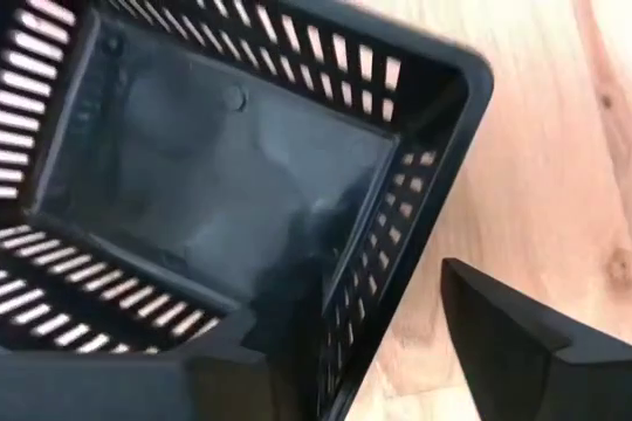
Input: Forward distance along the tool axis, fingertips to the black basket near (x=222, y=139)?
Output: 4.2 centimeters
Input: Relative to where the hand is now, is the black basket near (x=222, y=139) left or right?
Output: left
